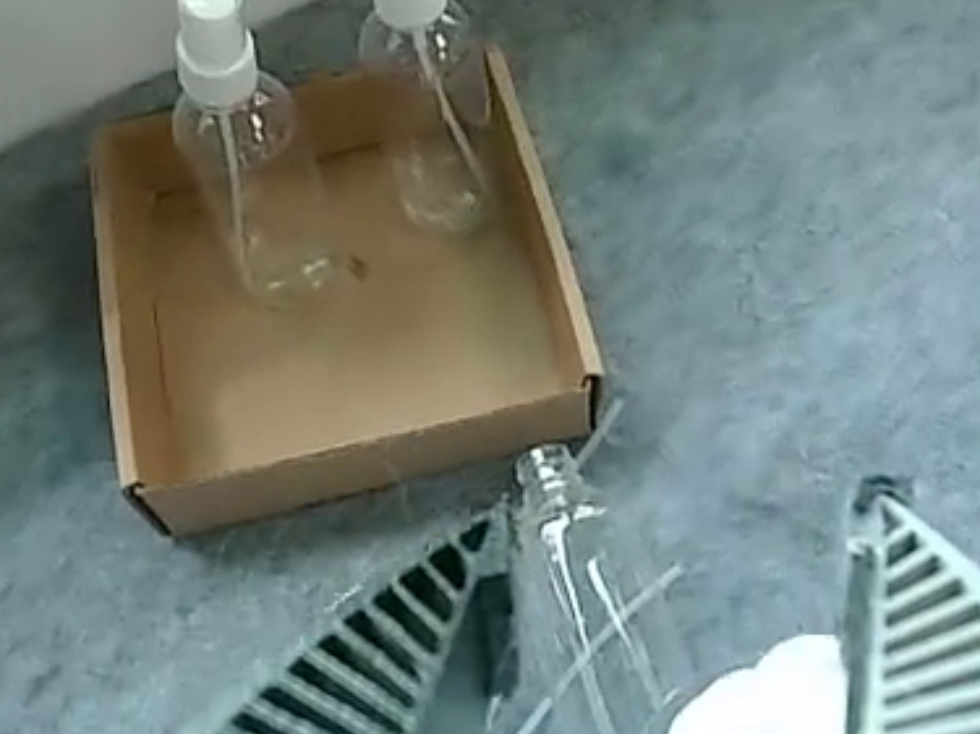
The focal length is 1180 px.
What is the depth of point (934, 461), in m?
0.401
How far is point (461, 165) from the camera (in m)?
0.434
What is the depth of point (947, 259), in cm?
44.0
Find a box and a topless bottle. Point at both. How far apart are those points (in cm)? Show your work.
Box: pixel (150, 367), depth: about 41.0 cm
Topless bottle: pixel (568, 602), depth: about 38.1 cm
Offset across the image: about 16.3 cm
Depth offset = 41.0 - 38.1 = 2.9 cm
Straight-line distance = sqrt(offset across the image^2 + depth offset^2) = sqrt(16.3^2 + 2.9^2) = 16.6 cm
